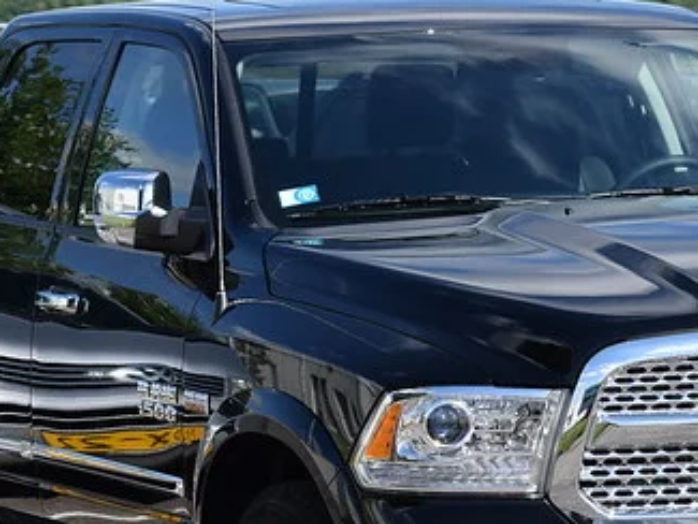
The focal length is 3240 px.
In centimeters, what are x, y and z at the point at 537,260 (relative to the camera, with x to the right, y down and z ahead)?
(44, 0, 753)

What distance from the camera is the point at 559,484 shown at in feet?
22.9

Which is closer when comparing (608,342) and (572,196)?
(608,342)

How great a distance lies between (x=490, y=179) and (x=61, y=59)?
1.72 meters

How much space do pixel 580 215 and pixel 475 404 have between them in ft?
3.70

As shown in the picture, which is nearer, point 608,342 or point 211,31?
point 608,342

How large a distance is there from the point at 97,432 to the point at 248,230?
0.82 meters

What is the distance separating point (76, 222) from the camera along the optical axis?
8.93 metres

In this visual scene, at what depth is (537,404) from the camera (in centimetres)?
699

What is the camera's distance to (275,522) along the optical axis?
24.6 feet

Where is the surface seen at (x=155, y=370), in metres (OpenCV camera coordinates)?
(-0.49, 0.27, 8.17)

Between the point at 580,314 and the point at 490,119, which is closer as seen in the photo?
the point at 580,314

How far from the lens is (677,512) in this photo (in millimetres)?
7025

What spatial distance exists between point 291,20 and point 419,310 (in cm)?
167

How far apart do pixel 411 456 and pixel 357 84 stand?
162 cm

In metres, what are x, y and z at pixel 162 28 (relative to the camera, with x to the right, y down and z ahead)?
(-0.51, -0.63, 8.86)

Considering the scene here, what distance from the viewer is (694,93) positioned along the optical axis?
886 cm

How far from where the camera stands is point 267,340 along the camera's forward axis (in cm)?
765

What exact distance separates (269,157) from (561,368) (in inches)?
59.8

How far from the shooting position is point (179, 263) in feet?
26.9

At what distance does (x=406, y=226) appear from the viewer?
8006 millimetres
